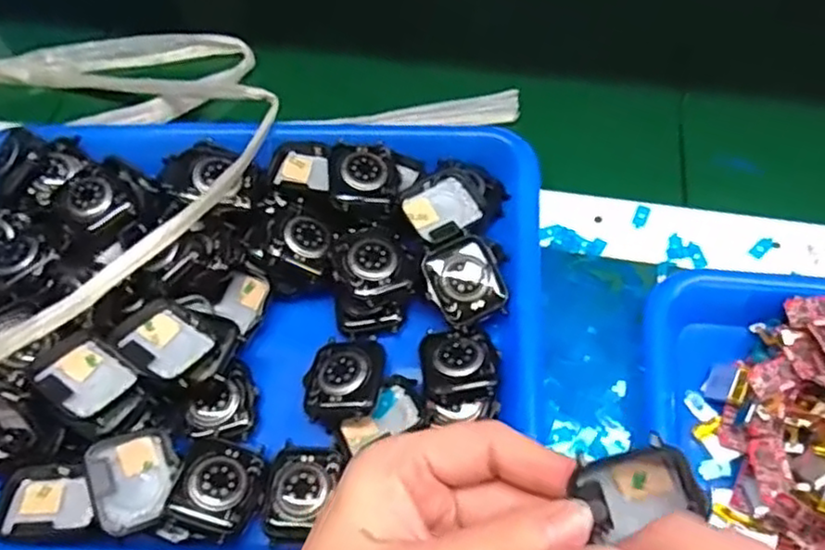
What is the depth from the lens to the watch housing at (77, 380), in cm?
31.6
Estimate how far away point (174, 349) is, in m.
0.32
